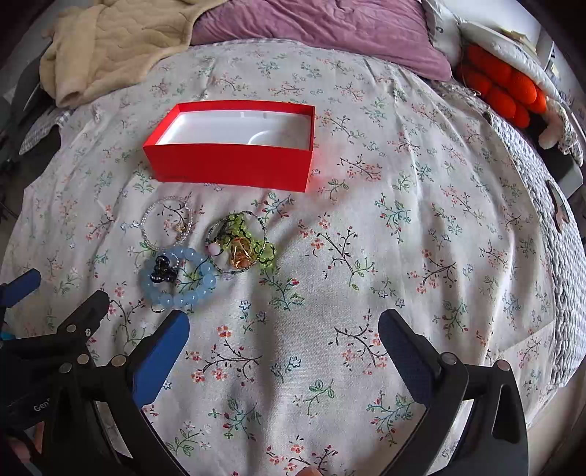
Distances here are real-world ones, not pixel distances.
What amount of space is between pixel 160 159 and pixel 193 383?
22.6 cm

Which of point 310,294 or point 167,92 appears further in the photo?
point 167,92

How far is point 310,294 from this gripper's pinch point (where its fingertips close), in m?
0.060

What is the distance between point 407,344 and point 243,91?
0.422 metres

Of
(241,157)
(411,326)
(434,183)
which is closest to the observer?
(411,326)

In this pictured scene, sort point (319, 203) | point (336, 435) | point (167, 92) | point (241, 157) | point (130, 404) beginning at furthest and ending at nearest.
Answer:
point (167, 92)
point (319, 203)
point (241, 157)
point (336, 435)
point (130, 404)

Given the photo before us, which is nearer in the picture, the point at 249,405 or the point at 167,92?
the point at 249,405

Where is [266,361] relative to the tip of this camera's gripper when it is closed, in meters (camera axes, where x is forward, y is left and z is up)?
(0.031, 0.017, -0.053)

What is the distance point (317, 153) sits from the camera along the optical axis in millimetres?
267

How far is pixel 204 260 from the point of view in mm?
200

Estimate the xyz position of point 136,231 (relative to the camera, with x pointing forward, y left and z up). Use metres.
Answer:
(0.208, 0.165, 0.017)

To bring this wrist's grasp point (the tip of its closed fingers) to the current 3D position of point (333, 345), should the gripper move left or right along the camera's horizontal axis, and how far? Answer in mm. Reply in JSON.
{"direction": "right", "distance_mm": 36}

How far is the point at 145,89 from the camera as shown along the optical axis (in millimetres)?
336

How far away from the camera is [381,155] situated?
0.271 metres

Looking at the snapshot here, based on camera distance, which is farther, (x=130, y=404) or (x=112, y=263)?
(x=112, y=263)

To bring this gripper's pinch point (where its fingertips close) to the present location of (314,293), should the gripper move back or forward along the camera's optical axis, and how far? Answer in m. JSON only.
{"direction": "forward", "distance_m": 0.058}

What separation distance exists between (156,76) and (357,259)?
55.8 cm

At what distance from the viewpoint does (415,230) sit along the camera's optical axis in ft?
0.722

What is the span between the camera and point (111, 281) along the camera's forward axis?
17.9 cm

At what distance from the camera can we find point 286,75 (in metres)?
0.334

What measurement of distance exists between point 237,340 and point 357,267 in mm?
125

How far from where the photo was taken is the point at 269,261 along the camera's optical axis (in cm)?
20.2

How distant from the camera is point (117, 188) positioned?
0.746 ft

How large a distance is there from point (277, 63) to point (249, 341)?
18.49 inches

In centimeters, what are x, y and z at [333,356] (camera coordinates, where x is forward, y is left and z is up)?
(16.0, -3.7, -8.6)

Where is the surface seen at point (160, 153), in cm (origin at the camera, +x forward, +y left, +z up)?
(20.0, 13.5, 10.0)

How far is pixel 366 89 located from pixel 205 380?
19.46 inches
